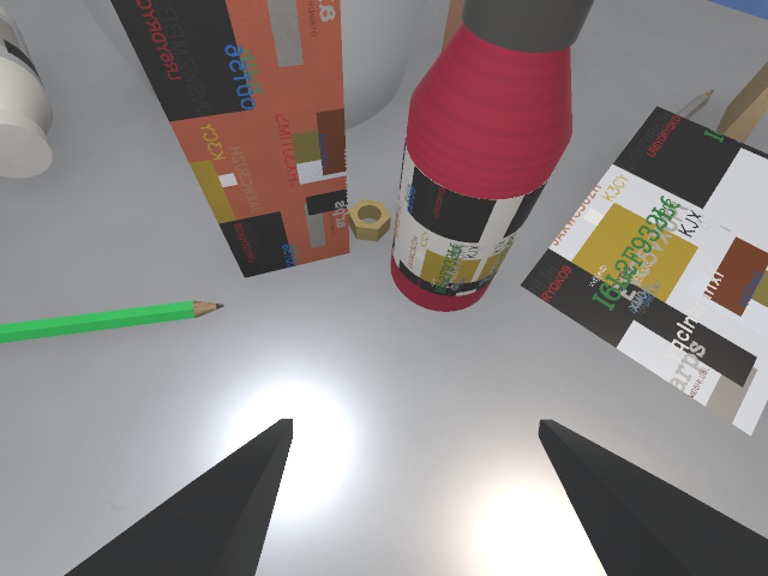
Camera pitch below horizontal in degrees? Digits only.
58
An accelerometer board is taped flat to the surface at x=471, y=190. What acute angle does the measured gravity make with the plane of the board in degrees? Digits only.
0
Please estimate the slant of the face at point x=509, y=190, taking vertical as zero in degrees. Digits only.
0
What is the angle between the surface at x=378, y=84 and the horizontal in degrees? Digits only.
77
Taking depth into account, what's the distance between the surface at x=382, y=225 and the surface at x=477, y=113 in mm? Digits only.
96
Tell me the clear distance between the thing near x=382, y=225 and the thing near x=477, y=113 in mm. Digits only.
9
